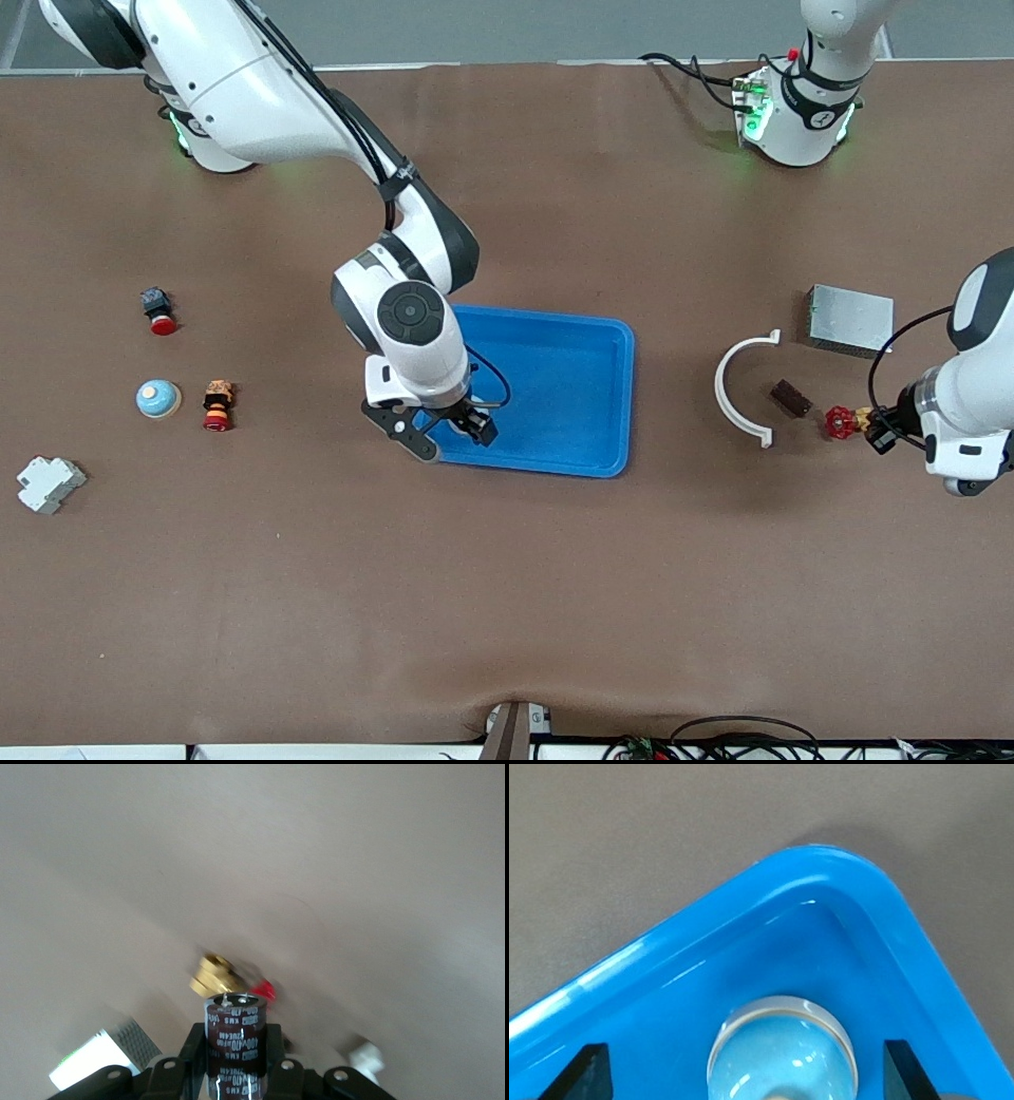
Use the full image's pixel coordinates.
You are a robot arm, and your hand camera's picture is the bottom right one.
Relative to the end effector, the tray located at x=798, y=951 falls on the right.
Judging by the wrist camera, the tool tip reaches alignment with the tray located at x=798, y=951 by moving up.
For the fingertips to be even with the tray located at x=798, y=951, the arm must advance 4.2 centimetres.
